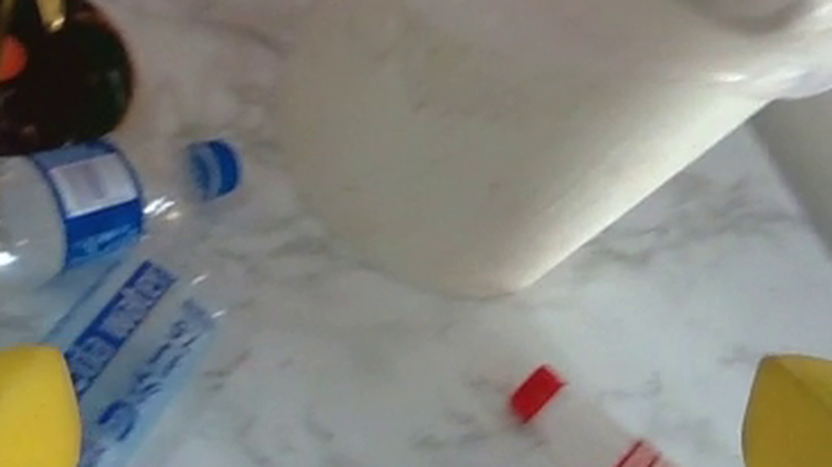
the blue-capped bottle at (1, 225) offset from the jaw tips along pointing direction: 23.0cm
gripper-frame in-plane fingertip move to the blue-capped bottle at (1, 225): 17.4cm left, then 14.9cm down
